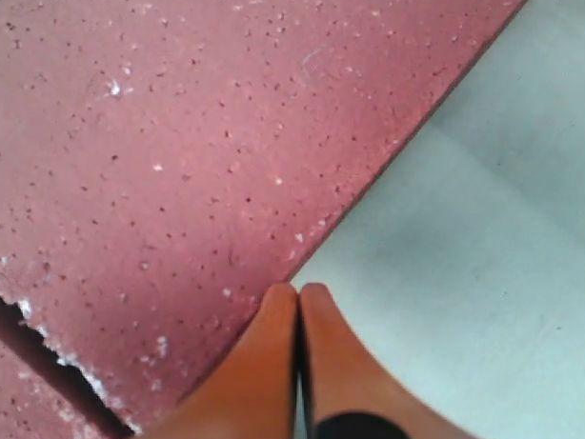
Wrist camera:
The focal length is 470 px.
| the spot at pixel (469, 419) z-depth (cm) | 16.7 |
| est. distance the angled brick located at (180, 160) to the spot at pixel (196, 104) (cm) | 1.7 |
